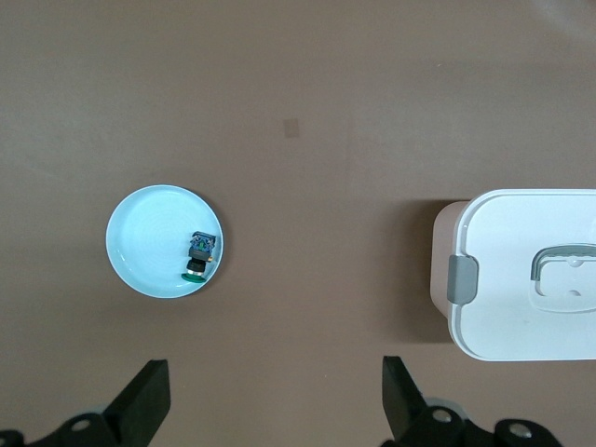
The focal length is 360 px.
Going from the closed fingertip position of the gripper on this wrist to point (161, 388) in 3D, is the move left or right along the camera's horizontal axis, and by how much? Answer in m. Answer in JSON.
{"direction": "left", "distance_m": 0.045}

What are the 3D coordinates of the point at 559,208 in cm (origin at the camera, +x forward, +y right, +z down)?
(46.9, 33.9, -2.5)

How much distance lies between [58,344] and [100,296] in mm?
111

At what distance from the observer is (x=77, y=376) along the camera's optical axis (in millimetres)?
615

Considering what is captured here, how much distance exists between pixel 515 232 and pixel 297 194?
1.056 feet

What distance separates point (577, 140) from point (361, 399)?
23.45 inches

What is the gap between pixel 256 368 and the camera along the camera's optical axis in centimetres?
63.3

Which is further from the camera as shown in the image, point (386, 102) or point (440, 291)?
point (386, 102)

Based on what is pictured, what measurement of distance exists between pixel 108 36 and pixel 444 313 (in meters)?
0.67

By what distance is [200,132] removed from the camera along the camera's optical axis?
0.58 meters

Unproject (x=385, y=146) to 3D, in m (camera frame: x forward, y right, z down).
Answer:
(0.602, 0.140, -0.135)

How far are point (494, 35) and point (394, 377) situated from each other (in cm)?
66.0

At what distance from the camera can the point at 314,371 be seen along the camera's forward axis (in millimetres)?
640

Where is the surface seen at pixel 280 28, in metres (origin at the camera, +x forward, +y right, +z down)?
(0.570, -0.032, -0.316)

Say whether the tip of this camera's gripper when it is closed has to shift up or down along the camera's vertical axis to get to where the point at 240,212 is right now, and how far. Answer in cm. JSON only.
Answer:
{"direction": "up", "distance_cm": 8.7}

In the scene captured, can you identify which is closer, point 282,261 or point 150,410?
point 150,410

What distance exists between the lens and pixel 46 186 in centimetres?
57.6

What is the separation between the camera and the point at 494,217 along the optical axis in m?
0.47

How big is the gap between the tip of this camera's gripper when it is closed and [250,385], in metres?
0.53

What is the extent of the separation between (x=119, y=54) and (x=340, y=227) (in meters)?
0.45

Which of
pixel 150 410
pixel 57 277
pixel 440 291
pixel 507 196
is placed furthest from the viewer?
pixel 57 277

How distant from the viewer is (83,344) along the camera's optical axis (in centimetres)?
60.9

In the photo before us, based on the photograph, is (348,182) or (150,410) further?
(348,182)

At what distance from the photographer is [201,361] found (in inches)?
24.62

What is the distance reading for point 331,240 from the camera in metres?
0.61

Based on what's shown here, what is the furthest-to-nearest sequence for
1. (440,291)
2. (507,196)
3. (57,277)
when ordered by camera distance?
1. (57,277)
2. (440,291)
3. (507,196)

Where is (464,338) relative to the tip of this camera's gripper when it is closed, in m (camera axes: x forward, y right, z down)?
(0.319, 0.230, 0.087)
